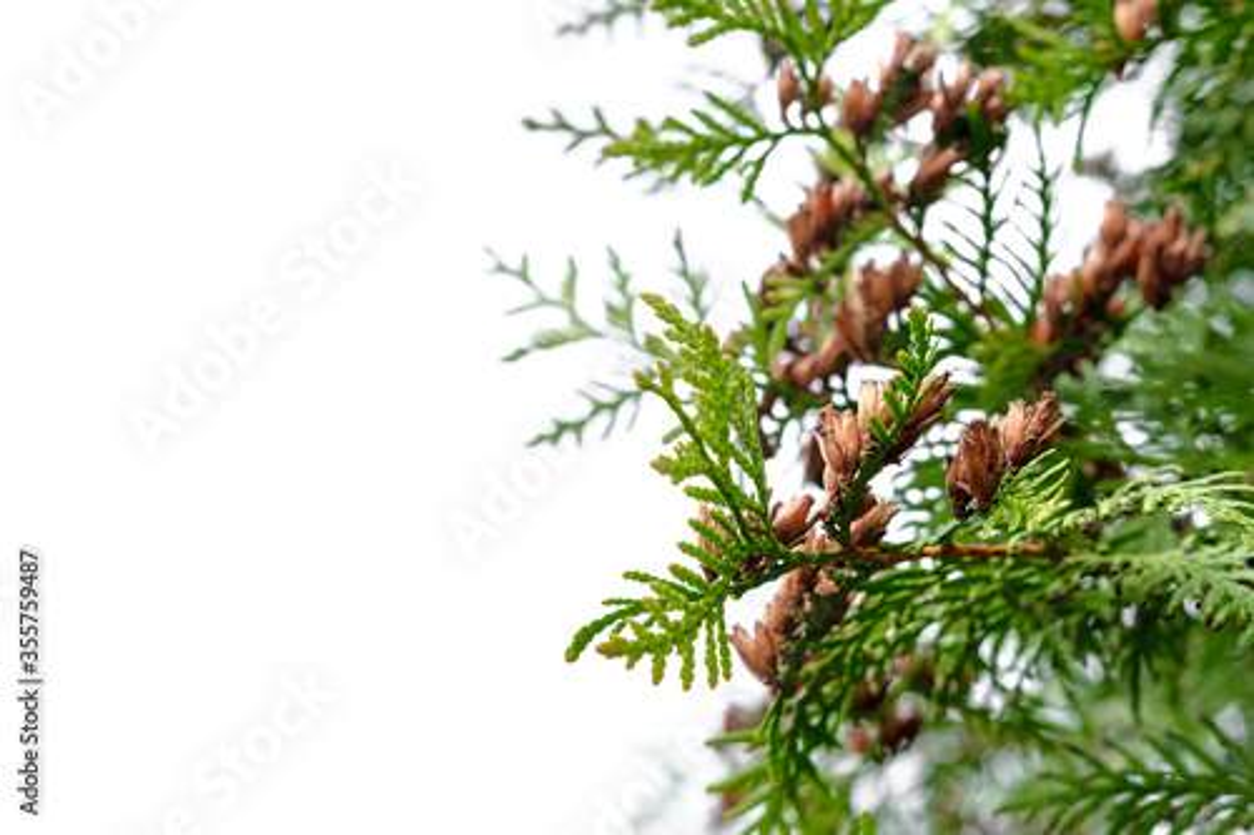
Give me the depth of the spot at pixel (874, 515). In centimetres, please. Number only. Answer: 19.9
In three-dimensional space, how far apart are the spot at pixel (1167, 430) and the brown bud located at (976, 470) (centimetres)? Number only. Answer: 8.5
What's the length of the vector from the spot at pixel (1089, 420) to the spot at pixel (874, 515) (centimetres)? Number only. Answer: 7.1
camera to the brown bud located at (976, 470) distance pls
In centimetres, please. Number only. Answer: 19.1
